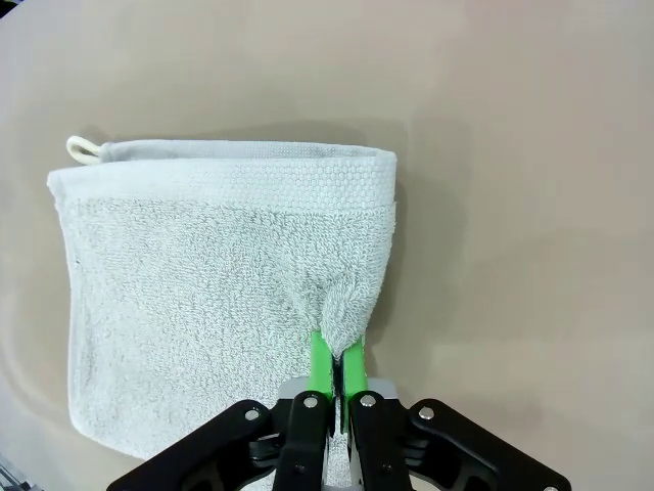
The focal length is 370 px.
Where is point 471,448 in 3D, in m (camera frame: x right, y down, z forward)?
(0.036, 0.048, 0.078)

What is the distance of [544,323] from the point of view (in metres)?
0.142

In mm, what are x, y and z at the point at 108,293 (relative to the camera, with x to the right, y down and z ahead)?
(-115, 21, 170)

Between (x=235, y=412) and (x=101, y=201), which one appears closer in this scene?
(x=235, y=412)

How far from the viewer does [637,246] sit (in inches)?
4.86

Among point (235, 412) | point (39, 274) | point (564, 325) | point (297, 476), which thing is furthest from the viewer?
point (39, 274)

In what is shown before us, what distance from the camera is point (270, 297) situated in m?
0.148

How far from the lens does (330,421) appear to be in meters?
0.105

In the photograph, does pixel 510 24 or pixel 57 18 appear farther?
pixel 57 18

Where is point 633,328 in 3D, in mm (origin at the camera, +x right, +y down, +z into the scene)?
(145, 36, 131)

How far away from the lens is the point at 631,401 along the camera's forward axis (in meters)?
0.137

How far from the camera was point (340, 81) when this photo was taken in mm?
142

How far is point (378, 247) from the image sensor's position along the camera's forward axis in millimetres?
130

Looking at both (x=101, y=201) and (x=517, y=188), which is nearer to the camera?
(x=517, y=188)

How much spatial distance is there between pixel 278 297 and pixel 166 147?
0.298ft

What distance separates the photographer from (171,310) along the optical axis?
0.163m

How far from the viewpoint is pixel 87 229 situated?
0.540 ft

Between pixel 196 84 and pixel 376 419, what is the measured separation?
161 millimetres

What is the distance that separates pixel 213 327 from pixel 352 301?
0.222 feet

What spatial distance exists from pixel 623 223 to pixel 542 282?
48 millimetres

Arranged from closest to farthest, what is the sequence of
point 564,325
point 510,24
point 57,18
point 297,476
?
point 297,476 → point 510,24 → point 564,325 → point 57,18

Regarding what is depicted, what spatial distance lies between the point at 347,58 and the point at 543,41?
0.084 m

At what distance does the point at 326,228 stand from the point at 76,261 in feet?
0.475
